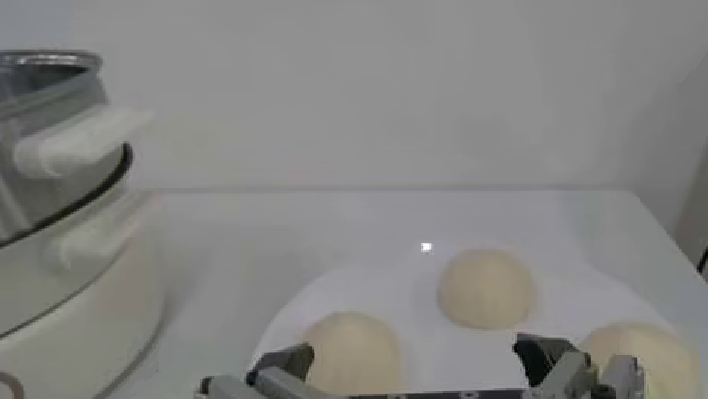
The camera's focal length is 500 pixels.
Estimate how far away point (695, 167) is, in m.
0.642
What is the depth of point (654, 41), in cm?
56.3
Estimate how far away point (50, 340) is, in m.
0.328
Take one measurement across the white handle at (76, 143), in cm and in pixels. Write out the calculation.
Real span ≈ 9.1 cm
Opposite edges: (19, 168), (150, 112)
Apparent span = √((150 - 19)² + (168 - 112)²) = 142 px
